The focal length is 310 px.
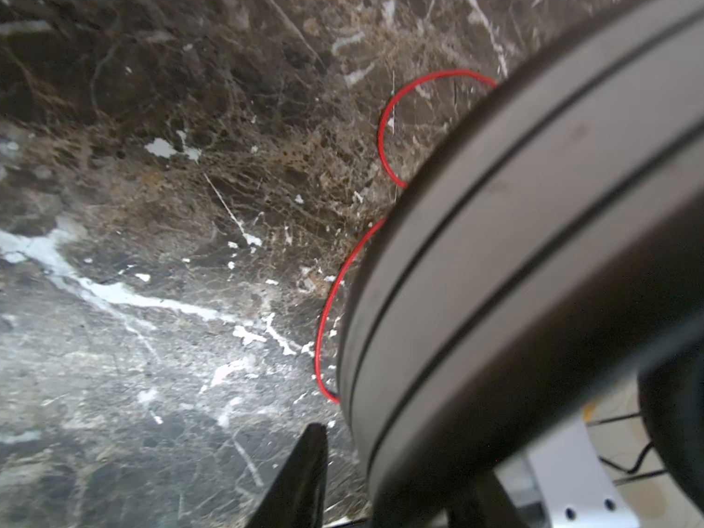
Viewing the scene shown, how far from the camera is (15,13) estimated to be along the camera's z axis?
127 millimetres

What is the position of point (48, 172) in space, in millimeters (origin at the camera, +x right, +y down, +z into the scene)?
(-122, -35, 140)

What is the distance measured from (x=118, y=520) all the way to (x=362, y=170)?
0.229 metres

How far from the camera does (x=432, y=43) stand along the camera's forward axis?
20.7 centimetres

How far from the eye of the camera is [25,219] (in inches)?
5.51

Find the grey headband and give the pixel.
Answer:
[569, 203]

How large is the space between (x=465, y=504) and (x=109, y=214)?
0.172 meters

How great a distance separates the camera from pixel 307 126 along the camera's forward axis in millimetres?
181

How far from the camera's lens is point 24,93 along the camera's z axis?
0.434 ft

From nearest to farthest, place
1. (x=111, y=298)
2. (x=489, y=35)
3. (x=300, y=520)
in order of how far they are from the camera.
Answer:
1. (x=300, y=520)
2. (x=111, y=298)
3. (x=489, y=35)

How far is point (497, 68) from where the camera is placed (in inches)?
9.33

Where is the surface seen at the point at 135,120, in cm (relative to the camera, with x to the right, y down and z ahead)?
(-9.4, -5.9, 14.8)

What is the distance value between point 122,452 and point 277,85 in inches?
7.74

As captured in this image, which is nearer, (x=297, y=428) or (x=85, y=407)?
(x=85, y=407)

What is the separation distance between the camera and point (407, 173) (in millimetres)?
219

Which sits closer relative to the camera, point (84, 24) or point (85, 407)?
point (84, 24)

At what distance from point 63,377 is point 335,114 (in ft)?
0.597

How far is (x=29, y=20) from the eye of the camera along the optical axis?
0.129 meters
